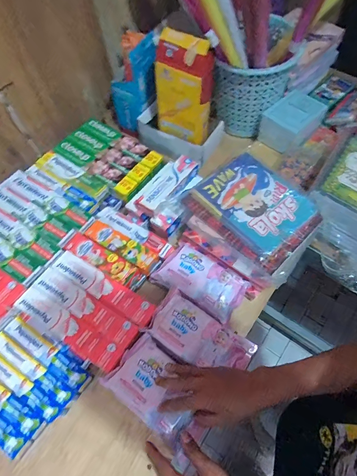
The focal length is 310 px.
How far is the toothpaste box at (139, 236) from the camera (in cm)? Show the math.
Edge pixels: (100, 211), (170, 254)
Real size ≈ 18.0 cm
Size in pixels = √((170 − 100)² + (254 − 211)²) = 82 px
Depth = focal length × real size ÷ size in pixels = 310 × 18.0 ÷ 82 = 68.0 cm
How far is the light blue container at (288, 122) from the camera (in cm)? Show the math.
Edge pixels: (312, 97), (266, 146)
Real size ≈ 18.0 cm
Size in pixels = √((312 − 266)² + (146 − 97)²) = 67 px
Depth = focal length × real size ÷ size in pixels = 310 × 18.0 ÷ 67 = 83.3 cm
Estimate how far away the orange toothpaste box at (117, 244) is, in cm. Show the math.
Edge pixels: (90, 225), (155, 267)
Real size ≈ 16.3 cm
Size in pixels = √((155 − 90)² + (267 − 225)²) = 77 px
Depth = focal length × real size ÷ size in pixels = 310 × 16.3 ÷ 77 = 65.6 cm
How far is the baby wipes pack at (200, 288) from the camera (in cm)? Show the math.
Edge pixels: (166, 260), (239, 304)
Real size ≈ 17.3 cm
Size in pixels = √((239 − 166)² + (304 − 260)²) = 85 px
Depth = focal length × real size ÷ size in pixels = 310 × 17.3 ÷ 85 = 63.1 cm
